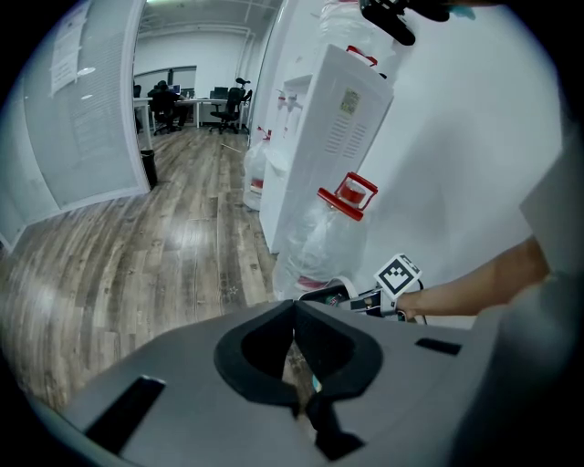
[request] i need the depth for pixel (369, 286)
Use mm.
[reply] 494 mm
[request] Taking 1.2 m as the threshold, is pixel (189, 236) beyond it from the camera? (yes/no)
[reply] No
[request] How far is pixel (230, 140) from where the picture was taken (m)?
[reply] 2.172 m
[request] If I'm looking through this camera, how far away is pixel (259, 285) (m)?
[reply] 0.608 m
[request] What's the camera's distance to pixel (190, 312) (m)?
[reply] 0.444 m
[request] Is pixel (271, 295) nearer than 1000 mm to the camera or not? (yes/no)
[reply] Yes
